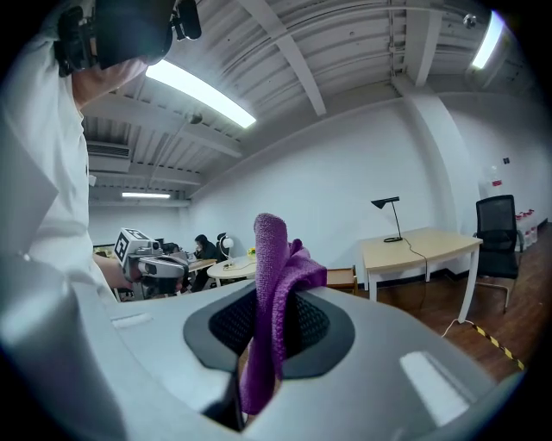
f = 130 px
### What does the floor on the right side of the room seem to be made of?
Wood or wood-look planks

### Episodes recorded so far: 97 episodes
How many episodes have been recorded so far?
97 episodes

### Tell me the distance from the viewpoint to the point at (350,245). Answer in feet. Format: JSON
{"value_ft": 5.1}

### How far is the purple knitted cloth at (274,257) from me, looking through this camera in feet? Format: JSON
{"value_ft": 0.3}

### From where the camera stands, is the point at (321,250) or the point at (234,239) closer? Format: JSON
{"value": "point at (321,250)"}

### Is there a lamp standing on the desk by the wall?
Yes, a dark lamp is standing on the desk.

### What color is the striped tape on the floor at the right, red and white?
No, the striped tape on the floor is yellow and black.

